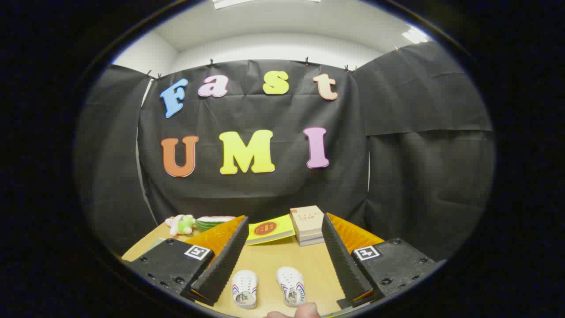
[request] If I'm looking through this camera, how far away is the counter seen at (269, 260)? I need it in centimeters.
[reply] Around 50.5 centimetres
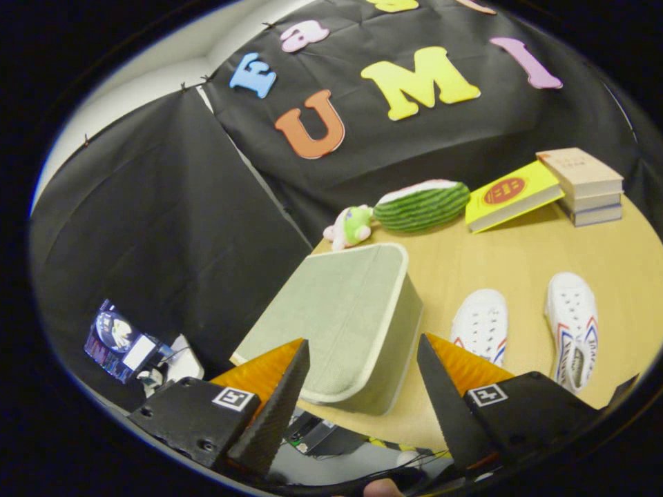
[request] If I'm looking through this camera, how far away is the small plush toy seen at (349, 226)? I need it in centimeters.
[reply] Around 74.8 centimetres
